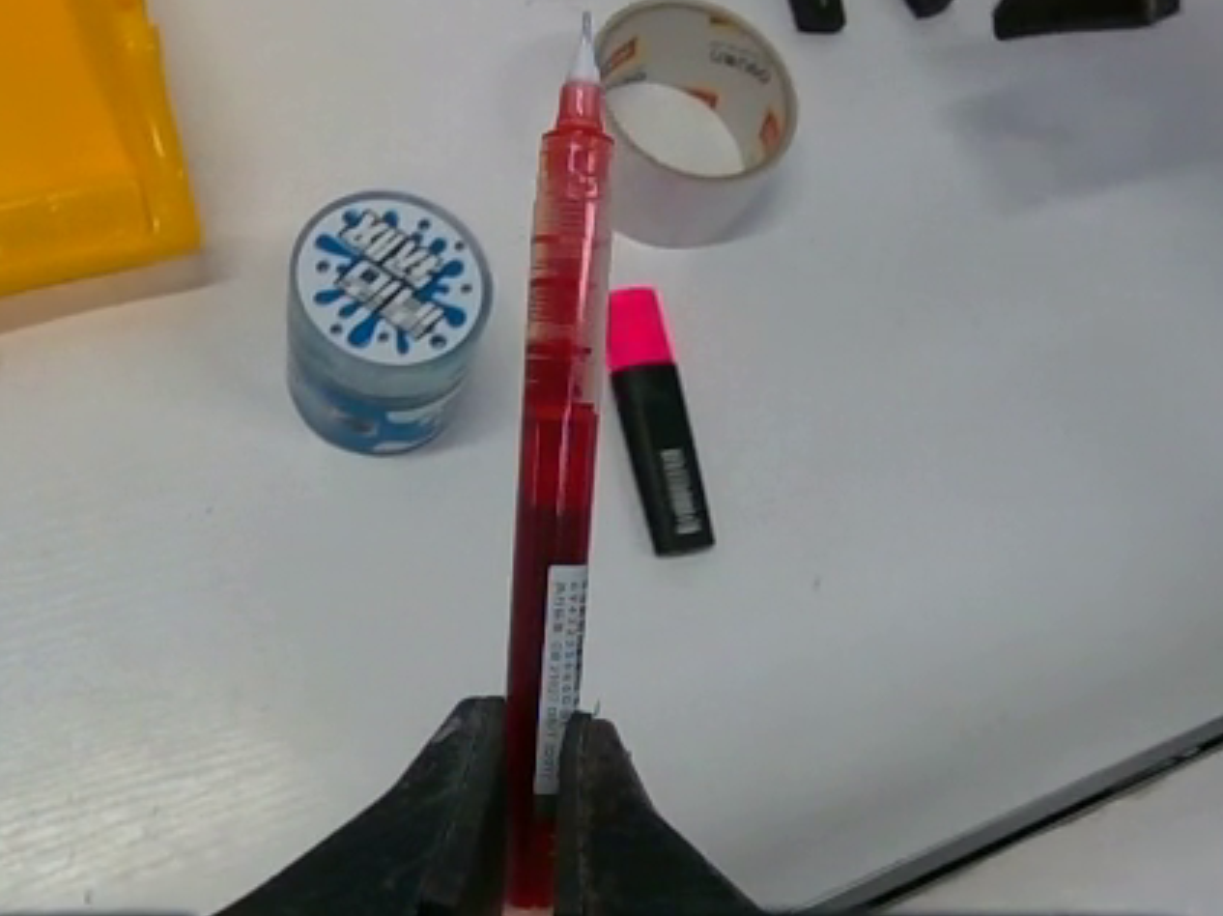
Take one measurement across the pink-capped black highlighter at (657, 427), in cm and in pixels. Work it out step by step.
Physical size: about 10.4 cm
Edges: (626, 291), (685, 551)
Size in pixels = sqrt((685 - 626)^2 + (551 - 291)^2) = 267 px
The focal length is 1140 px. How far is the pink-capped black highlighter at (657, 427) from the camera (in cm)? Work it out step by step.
Depth = focal length * physical size / size in pixels = 1140 * 10.4 / 267 = 44.4 cm
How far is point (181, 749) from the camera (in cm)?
37.1
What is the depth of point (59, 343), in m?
0.394
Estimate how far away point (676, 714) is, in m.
0.417
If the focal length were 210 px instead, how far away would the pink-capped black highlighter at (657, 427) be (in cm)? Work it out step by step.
Depth = focal length * physical size / size in pixels = 210 * 10.4 / 267 = 8.2 cm
